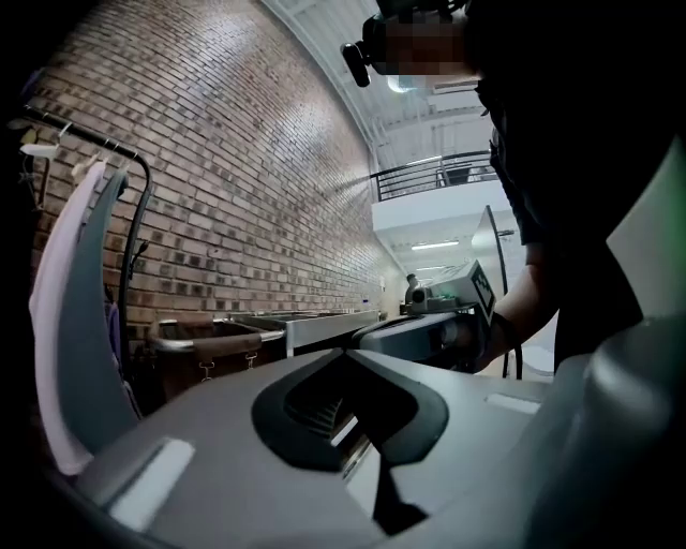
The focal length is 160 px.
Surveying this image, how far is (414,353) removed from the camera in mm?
136

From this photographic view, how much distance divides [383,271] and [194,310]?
10.923 feet

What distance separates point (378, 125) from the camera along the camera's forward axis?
339.0 centimetres

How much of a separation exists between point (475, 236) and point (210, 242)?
7.698 feet

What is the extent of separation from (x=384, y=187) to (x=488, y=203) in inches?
83.65

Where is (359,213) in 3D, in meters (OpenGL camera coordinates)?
(0.248, 0.936, -2.452)

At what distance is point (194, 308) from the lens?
1.756 ft

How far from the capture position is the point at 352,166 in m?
2.42

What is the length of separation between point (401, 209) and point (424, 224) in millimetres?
530

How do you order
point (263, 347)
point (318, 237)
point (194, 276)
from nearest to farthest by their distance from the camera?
point (263, 347) < point (194, 276) < point (318, 237)

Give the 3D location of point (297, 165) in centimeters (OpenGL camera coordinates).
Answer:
(-39.8, 92.6, -121.3)

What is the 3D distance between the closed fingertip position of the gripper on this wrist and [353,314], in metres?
0.66

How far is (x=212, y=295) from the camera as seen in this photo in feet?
2.02

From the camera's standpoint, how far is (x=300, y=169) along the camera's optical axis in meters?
1.25

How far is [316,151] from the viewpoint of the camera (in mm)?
1506

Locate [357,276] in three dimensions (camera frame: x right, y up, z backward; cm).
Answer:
(18.2, -3.7, -215.3)

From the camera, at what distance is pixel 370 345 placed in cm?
13.2

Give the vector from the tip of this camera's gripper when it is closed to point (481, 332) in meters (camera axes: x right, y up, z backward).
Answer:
(0.148, -0.014, -0.034)

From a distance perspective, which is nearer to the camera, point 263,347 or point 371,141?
point 263,347

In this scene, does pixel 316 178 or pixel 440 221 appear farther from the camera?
pixel 440 221

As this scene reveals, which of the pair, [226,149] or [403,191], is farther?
[403,191]

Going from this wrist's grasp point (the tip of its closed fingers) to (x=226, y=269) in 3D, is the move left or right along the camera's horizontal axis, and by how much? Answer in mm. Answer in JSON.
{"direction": "left", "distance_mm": 579}

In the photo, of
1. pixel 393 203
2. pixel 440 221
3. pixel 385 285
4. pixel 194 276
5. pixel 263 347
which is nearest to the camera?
pixel 263 347

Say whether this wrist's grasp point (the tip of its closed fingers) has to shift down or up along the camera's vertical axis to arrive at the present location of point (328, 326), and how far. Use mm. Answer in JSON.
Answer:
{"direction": "down", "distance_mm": 145}

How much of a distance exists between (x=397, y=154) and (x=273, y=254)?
15.881 ft

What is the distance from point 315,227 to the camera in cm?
139.4

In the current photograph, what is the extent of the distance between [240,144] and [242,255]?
0.70m
